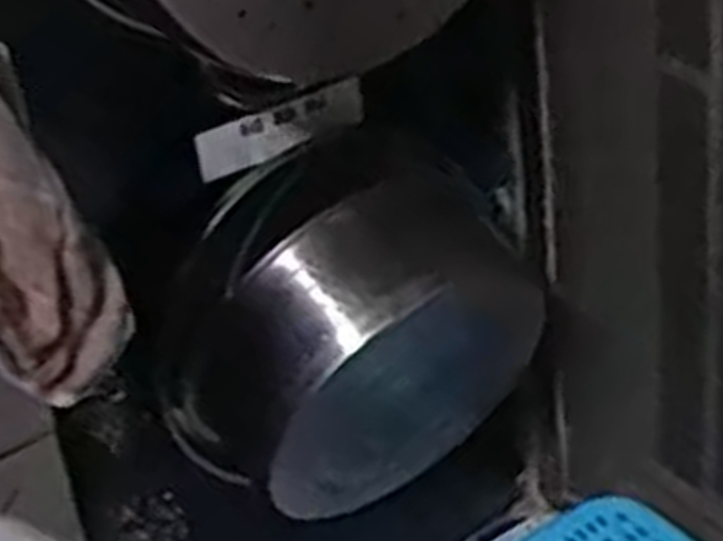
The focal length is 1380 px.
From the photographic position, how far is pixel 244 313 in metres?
0.71

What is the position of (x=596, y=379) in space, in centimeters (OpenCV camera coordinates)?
(16.9, 7.8, 99.0)

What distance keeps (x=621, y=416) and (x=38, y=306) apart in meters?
0.57

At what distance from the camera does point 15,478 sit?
61.1cm

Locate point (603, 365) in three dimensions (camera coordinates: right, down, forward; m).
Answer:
(0.173, 0.067, 0.987)

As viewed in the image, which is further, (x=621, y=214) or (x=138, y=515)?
(x=621, y=214)

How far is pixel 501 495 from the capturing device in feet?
3.31

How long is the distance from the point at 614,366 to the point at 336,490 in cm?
29.4

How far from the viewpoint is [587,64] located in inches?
34.84

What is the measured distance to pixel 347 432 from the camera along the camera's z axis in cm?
73.7

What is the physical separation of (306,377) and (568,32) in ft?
1.04

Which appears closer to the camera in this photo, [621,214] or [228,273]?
[228,273]

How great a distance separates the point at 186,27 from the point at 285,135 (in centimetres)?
16.1

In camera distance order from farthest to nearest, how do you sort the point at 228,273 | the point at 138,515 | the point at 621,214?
the point at 621,214
the point at 228,273
the point at 138,515

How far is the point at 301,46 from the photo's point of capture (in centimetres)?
65.6

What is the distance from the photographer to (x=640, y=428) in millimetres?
997

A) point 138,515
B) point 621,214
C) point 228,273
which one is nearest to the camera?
point 138,515

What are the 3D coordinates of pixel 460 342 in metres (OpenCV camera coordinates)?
(0.053, 0.038, 0.739)

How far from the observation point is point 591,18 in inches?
33.94

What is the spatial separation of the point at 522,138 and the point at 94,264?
0.39 metres

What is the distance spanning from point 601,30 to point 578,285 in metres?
0.19

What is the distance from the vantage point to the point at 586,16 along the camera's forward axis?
2.827 ft
